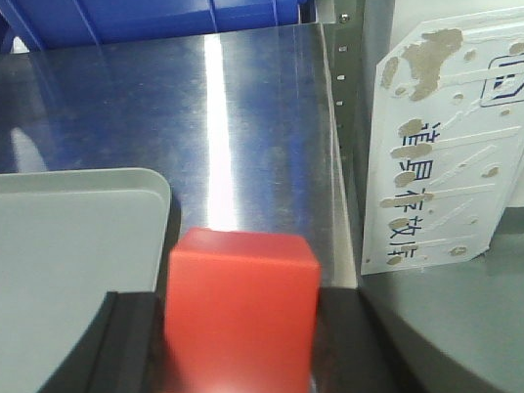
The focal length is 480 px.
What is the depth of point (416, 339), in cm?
8.8
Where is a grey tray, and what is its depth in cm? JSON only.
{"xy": [26, 251], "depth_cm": 36.1}
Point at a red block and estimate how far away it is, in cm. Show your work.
Location: (241, 288)
Opposite edges: (167, 308), (313, 323)
Apparent span = √((313 − 167)² + (323 − 308)²) = 147 px
Physical span ≈ 3.1 cm
Distance = focal length × physical span ÷ apparent span = 480 × 3.1 ÷ 147 = 10.1 cm
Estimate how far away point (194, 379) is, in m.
0.104
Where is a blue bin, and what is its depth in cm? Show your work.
Location: (55, 10)
Opposite edges: (0, 11), (296, 11)
Apparent span = 296 − 0 = 296 px
Physical span ≈ 31.5 cm
Distance = focal length × physical span ÷ apparent span = 480 × 31.5 ÷ 296 = 51.1 cm
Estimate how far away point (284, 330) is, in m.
0.102
